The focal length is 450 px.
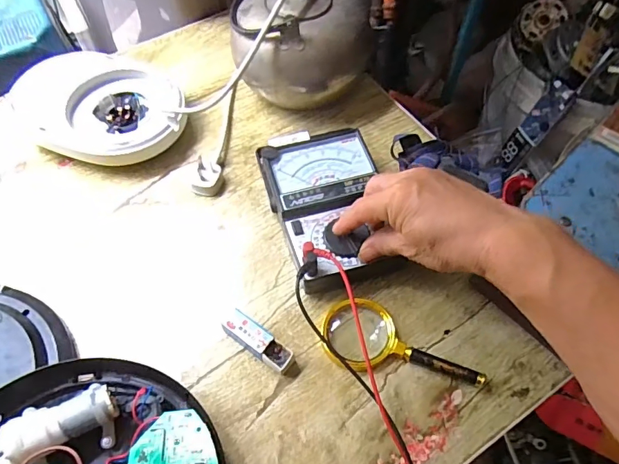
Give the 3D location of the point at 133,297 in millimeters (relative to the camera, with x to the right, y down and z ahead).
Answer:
(-177, 67, 451)

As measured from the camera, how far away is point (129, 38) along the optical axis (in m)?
1.019

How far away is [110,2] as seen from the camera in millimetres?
965

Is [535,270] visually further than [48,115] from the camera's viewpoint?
No

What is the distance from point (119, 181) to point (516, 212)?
429 millimetres

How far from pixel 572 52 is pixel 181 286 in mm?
707

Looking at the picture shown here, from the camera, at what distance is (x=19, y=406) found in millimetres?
354

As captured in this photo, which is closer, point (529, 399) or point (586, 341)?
point (586, 341)

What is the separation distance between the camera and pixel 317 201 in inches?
17.86

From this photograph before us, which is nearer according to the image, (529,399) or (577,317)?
(577,317)

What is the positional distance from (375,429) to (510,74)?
2.276 feet

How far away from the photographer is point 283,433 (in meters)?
0.374

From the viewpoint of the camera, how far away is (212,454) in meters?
0.322

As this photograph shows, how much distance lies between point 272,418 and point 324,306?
117 mm

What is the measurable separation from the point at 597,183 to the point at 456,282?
9.18 inches

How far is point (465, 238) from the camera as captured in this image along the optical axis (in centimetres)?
32.6

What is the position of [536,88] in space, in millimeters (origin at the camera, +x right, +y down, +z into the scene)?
(386, -240, 778)

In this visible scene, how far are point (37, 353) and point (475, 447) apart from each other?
39.5 centimetres

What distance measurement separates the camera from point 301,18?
0.511 m

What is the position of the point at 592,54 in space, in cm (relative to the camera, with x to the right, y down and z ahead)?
(45.9, -28.4, 74.5)

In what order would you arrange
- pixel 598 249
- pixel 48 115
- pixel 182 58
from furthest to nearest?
pixel 182 58, pixel 48 115, pixel 598 249

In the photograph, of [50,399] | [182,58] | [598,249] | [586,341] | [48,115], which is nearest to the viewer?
[586,341]

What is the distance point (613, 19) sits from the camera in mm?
751
